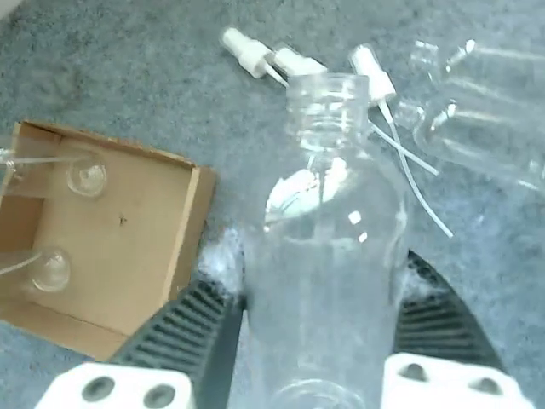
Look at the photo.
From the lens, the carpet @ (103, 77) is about 32.2 centimetres away.
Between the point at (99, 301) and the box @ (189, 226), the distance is 11.8 centimetres.
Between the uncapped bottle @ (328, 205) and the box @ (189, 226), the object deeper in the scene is the box.
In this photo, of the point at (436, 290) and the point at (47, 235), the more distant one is the point at (47, 235).
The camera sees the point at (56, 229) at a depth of 32.6 centimetres.
